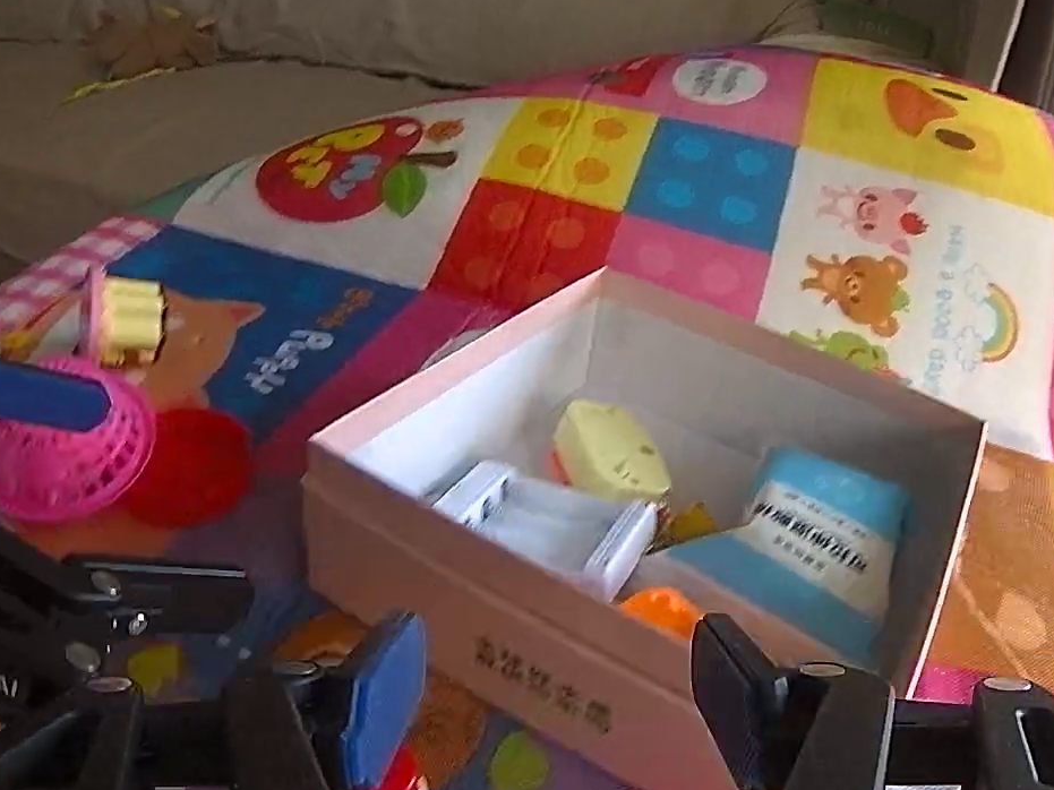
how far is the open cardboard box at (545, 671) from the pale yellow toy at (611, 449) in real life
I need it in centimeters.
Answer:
The distance of the pale yellow toy at (611, 449) from the open cardboard box at (545, 671) is about 13 centimeters.
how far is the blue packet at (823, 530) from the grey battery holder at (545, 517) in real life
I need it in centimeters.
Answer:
The distance of the grey battery holder at (545, 517) from the blue packet at (823, 530) is about 11 centimeters.
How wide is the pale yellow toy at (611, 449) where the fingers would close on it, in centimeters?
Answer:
The span of the pale yellow toy at (611, 449) from edge to edge is 5 centimeters.
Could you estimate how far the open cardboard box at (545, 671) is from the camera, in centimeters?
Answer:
In camera coordinates, the open cardboard box at (545, 671) has a depth of 25 centimeters.
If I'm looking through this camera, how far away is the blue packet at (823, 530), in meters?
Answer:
Along the camera's viewing axis, the blue packet at (823, 530) is 0.30 meters out.
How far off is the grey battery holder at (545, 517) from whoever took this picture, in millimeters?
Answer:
The distance between the lens and the grey battery holder at (545, 517) is 327 millimeters.
